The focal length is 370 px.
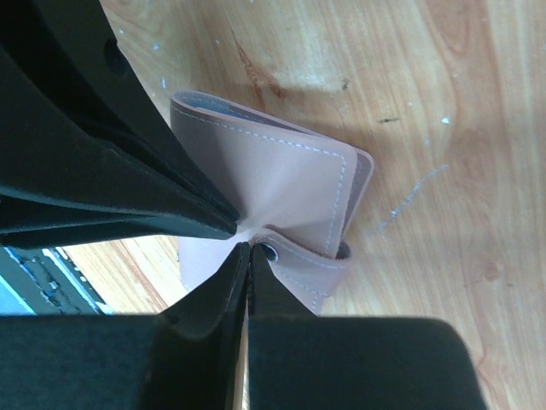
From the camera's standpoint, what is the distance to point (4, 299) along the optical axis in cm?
35.8

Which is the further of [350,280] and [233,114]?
[350,280]

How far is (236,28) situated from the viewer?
125 millimetres

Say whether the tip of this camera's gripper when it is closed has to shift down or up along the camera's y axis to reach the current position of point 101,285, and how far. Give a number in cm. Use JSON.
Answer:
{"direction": "down", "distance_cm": 4.1}

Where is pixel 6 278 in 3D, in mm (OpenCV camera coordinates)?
(-244, 67, 327)

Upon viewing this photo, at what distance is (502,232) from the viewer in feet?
0.426

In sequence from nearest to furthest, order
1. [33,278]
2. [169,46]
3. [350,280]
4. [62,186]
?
1. [62,186]
2. [169,46]
3. [350,280]
4. [33,278]

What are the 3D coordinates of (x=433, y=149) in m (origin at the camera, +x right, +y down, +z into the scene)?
(0.053, -0.018, 0.123)

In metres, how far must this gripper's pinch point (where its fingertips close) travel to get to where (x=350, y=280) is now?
0.052

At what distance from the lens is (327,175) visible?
0.119 metres

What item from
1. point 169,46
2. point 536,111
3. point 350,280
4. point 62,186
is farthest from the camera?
point 350,280

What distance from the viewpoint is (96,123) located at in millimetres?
85

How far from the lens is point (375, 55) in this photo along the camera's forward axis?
11.3cm

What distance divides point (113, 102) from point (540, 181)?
0.414 feet

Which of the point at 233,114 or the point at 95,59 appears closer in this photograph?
the point at 95,59

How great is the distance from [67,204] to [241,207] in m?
0.072

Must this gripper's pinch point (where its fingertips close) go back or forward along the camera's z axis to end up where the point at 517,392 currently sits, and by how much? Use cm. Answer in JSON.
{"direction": "forward", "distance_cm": 2.1}

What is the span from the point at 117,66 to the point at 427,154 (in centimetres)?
9.8

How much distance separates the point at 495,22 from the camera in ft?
0.321

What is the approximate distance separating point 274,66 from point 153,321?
0.363 feet

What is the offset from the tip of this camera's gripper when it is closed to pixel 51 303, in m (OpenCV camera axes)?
(-0.184, 0.067, 0.165)

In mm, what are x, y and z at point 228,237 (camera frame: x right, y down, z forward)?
(-18, 13, 146)

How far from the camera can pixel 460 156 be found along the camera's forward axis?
0.121m

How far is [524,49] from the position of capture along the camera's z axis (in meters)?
0.099

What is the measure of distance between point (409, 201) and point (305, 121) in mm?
48

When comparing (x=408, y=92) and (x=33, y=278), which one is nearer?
(x=408, y=92)
